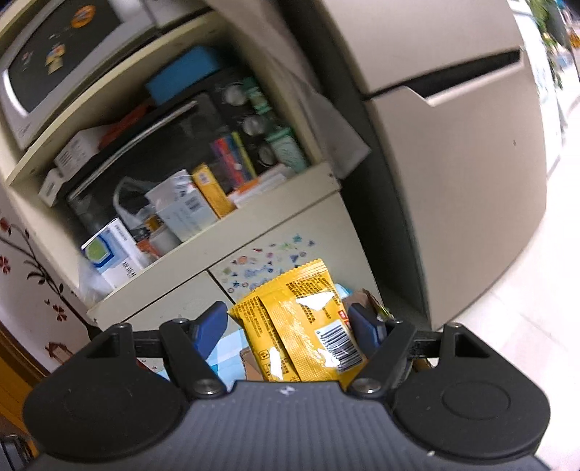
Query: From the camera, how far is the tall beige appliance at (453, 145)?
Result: ~36.2 centimeters
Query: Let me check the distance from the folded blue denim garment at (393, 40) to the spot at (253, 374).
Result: I don't see a folded blue denim garment.
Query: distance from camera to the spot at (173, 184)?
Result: ~35.8 centimeters
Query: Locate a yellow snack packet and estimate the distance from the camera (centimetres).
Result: (301, 326), 12.7 centimeters
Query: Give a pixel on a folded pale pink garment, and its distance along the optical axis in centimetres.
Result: I don't see the folded pale pink garment anywhere in the frame.
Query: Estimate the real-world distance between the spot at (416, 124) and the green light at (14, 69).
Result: The camera can't see the green light from here.
